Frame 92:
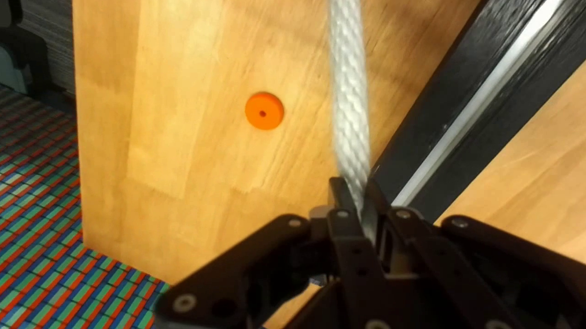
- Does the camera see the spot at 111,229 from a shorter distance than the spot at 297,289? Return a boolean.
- false
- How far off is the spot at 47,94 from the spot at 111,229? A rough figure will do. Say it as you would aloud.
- one hundred twelve centimetres
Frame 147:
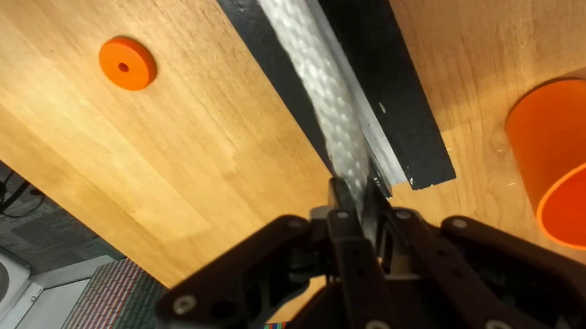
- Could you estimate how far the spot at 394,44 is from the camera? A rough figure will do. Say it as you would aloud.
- sixteen centimetres
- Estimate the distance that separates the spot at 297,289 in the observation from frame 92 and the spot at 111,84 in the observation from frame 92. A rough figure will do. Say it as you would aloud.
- thirty-four centimetres
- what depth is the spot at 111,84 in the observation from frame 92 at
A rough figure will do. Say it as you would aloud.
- thirty-six centimetres
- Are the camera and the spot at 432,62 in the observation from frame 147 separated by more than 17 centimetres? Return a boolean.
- true
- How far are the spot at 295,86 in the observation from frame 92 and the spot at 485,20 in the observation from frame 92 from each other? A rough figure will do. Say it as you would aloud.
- sixteen centimetres
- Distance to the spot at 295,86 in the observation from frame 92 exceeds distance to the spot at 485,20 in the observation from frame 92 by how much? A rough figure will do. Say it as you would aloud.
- eleven centimetres
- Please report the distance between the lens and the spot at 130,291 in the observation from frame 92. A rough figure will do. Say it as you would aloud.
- eighty-three centimetres
